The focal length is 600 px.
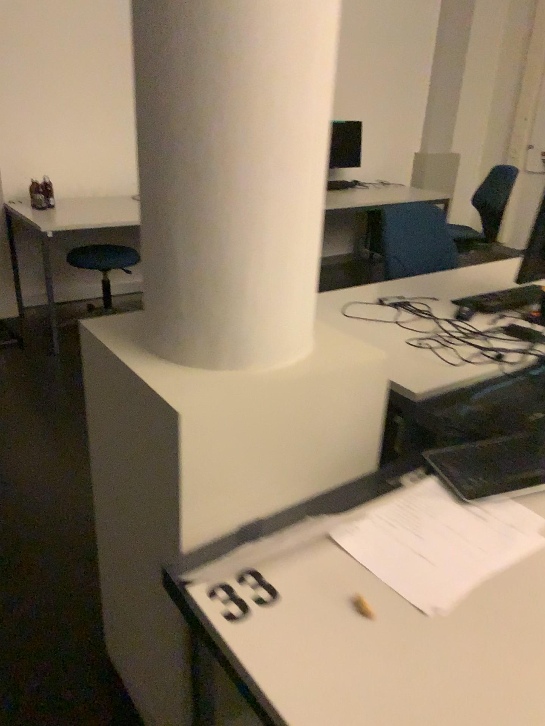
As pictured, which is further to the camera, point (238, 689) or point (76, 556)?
point (76, 556)

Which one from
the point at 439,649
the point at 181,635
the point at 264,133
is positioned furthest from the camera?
the point at 181,635

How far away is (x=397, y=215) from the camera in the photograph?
8.68 feet

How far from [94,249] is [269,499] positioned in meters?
2.70

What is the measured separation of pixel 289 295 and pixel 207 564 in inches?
18.9

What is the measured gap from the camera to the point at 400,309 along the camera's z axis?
2.18 metres

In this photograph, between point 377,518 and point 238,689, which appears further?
point 238,689

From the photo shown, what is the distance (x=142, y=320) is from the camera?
3.90ft

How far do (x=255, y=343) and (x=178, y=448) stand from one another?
231 mm

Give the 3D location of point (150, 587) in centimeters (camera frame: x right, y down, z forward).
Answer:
(-25, 47, 122)

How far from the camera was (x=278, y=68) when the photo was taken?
0.89 m

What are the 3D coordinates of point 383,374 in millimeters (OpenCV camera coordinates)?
(262, 45, 1408)

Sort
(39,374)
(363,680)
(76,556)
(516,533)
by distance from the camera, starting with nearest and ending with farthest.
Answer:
(363,680)
(516,533)
(76,556)
(39,374)

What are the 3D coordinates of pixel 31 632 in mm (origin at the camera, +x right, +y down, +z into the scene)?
(-677, 782, 1695)

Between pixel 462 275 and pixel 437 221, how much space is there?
1.12ft

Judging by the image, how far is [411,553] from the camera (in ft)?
3.29

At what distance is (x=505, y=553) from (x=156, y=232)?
81 centimetres

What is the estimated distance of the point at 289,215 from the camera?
1.00 metres

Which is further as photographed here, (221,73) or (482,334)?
(482,334)

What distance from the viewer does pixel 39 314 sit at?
13.0ft

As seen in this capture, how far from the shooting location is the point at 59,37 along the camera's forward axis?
3.68 meters

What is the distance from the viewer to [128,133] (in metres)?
4.07

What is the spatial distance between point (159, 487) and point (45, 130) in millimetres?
3423
